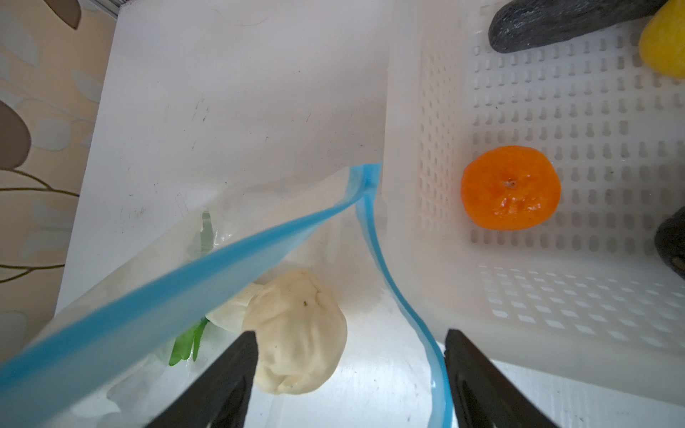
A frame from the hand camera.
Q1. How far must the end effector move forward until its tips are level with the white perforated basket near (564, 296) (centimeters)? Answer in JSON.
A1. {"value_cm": 3.6}

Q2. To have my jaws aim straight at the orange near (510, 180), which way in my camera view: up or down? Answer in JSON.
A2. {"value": "up"}

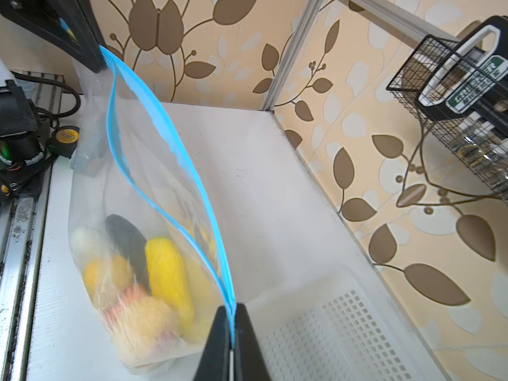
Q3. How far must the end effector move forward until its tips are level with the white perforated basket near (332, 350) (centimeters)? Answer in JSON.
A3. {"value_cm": 18.5}

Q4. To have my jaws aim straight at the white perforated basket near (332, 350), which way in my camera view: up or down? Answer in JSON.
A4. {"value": "down"}

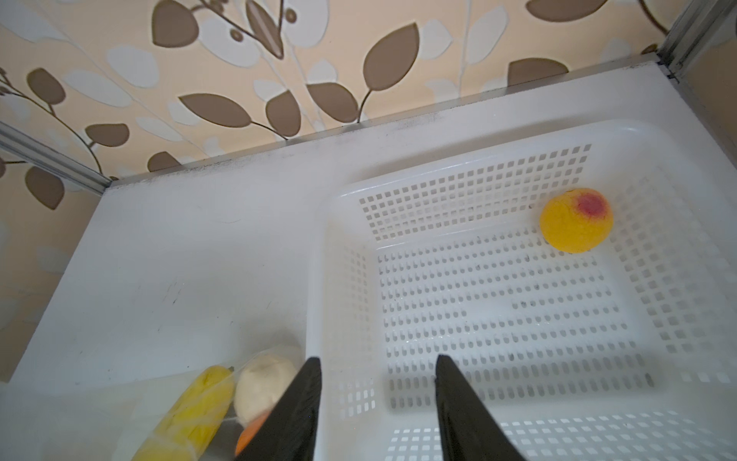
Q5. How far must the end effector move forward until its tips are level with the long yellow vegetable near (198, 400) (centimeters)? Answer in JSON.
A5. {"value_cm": 10.0}

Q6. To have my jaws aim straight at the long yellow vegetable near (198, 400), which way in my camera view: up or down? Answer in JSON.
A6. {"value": "down"}

